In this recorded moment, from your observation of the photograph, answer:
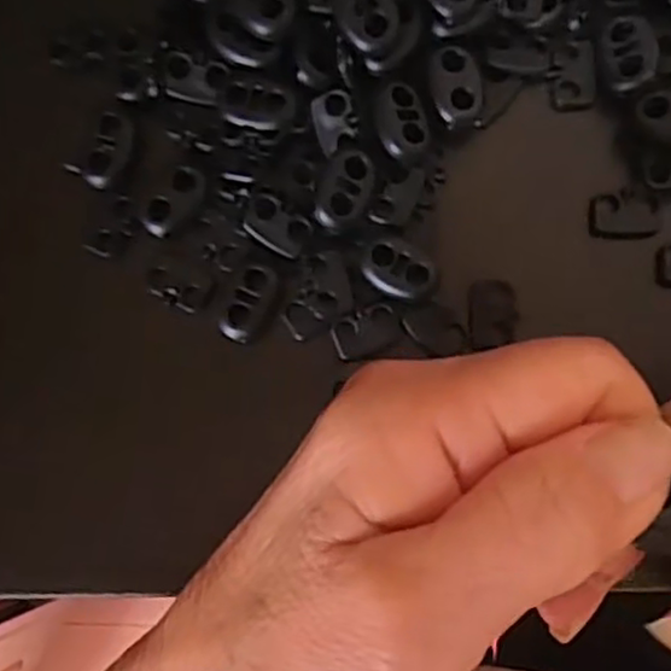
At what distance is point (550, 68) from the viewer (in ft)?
0.714

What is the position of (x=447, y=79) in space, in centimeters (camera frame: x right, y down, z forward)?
(2.9, -6.5, 21.0)

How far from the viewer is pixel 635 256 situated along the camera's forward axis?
214 millimetres

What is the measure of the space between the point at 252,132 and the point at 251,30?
0.025 metres

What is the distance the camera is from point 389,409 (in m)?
0.137

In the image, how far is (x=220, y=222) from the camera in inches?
8.52

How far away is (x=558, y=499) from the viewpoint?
0.408 ft

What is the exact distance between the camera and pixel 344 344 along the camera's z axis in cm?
21.0

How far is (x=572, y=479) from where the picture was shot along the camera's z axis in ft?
0.416

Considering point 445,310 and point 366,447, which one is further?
point 445,310

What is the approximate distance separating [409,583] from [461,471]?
0.075 feet

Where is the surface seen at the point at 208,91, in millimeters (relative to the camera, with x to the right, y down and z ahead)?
(-34, -64, 218)

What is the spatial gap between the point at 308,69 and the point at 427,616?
147mm

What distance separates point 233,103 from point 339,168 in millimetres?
34

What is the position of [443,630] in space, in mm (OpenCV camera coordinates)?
(17, 46, 120)

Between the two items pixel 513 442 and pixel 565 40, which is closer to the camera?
pixel 513 442

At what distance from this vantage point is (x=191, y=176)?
0.704 feet

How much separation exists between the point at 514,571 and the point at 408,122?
127 millimetres

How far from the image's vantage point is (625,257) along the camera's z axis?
214 millimetres

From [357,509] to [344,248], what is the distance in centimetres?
9.9
